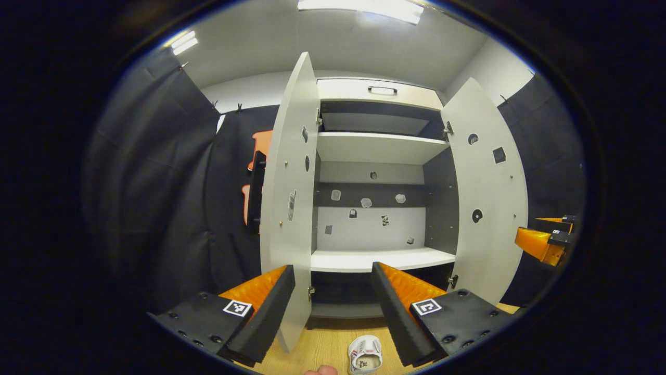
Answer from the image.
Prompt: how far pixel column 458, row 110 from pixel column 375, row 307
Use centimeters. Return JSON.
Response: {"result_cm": 84.3}

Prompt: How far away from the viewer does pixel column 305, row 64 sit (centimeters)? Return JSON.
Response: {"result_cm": 28.2}

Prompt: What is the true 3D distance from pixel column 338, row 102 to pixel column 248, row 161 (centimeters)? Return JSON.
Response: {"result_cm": 65.9}

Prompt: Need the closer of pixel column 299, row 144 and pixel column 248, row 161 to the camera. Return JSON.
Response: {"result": "pixel column 299, row 144"}

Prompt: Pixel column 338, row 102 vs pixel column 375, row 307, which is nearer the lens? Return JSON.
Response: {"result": "pixel column 375, row 307"}

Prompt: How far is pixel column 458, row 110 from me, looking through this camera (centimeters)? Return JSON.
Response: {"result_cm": 39.8}

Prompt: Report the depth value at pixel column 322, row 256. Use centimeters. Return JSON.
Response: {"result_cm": 58.6}

